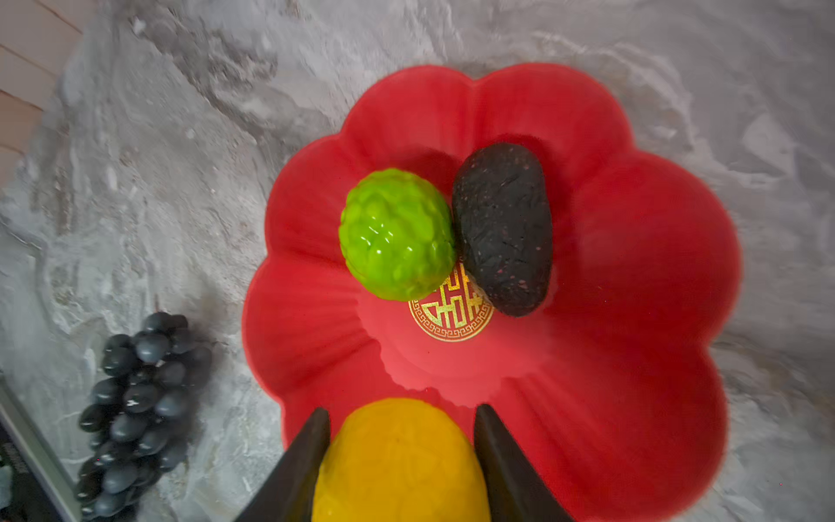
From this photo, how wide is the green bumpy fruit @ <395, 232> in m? 0.061 metres
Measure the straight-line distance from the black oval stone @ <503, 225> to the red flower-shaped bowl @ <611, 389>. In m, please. 0.098 metres
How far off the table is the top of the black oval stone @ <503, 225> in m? 0.058 metres
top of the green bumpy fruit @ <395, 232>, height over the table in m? 0.075 metres
